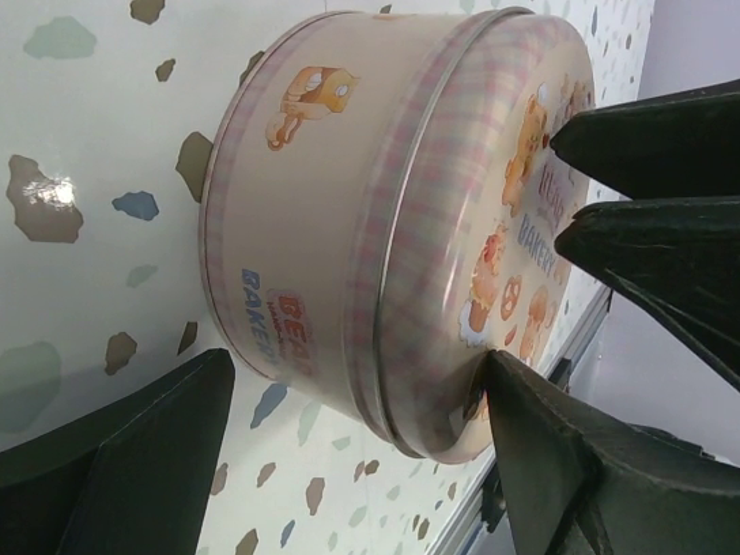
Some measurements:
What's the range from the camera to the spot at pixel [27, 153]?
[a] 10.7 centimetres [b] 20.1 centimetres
a

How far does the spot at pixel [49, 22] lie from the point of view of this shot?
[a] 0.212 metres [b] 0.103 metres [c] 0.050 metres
b

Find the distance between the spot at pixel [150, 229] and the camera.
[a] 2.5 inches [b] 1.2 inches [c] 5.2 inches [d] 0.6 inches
c

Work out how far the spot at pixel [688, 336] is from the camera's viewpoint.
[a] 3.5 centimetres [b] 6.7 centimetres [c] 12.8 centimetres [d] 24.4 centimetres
c

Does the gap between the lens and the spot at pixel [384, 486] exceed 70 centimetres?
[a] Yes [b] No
b

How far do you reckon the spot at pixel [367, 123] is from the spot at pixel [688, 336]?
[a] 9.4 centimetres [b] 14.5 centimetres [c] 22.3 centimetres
a

